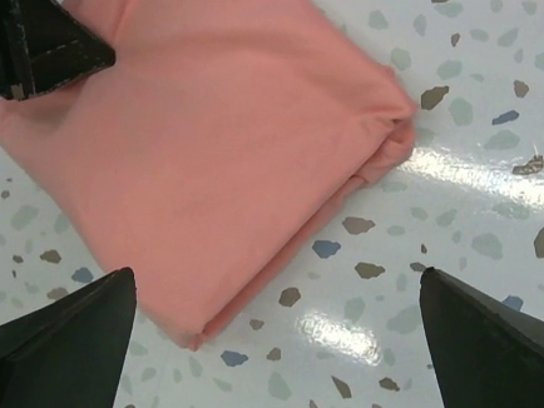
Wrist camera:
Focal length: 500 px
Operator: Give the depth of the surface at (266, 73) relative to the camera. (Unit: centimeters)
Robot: Around 33.2 centimeters.
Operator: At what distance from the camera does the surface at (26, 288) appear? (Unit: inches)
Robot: Around 15.5 inches.
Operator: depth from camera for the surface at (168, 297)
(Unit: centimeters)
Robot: Around 33.9 centimeters.
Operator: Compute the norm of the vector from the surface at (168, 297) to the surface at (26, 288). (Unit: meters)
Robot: Around 0.136 meters.
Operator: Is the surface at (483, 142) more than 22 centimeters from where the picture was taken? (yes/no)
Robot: Yes.
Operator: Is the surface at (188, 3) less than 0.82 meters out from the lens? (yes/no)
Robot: Yes.
